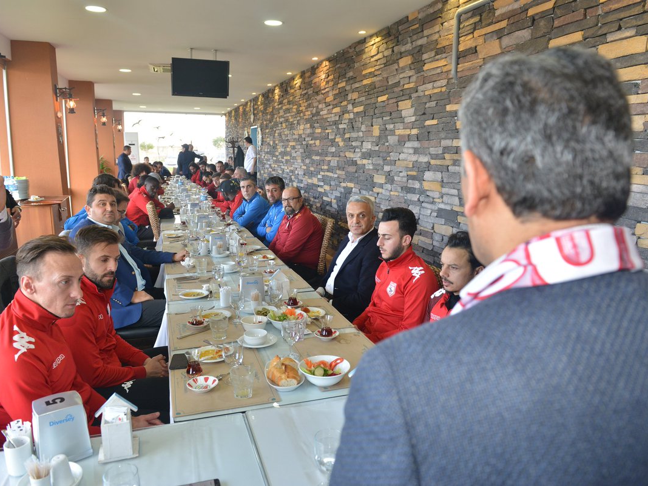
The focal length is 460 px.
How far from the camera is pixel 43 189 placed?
25.1ft

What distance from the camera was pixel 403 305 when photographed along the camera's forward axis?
2.90 metres

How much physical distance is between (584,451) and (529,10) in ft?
12.2

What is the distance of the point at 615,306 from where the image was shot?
56 centimetres

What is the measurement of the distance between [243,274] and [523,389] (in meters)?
2.78

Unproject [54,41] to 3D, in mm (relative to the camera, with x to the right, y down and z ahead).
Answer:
(-4122, -3087, 7023)

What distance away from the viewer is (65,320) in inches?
84.0

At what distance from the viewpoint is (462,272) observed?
92.6 inches

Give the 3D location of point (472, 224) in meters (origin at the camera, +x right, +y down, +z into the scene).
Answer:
(0.21, -0.03, 0.66)

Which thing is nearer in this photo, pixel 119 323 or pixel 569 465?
pixel 569 465

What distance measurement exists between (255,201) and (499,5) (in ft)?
12.7

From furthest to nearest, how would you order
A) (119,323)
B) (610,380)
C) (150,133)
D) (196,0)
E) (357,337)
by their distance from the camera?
(150,133) → (196,0) → (119,323) → (357,337) → (610,380)

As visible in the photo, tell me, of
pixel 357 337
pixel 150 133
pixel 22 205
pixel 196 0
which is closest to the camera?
pixel 357 337

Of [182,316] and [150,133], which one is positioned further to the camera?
[150,133]

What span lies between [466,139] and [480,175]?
6 cm

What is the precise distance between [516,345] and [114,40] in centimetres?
780

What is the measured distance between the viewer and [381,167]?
571 cm

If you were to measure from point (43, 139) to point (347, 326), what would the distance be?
283 inches

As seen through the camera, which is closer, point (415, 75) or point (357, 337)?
point (357, 337)

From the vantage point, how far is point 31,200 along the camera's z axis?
6.84 meters

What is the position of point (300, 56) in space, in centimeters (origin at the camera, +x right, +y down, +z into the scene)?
(-40, -314, 767)

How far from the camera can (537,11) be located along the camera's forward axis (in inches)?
132

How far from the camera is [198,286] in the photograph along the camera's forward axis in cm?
319
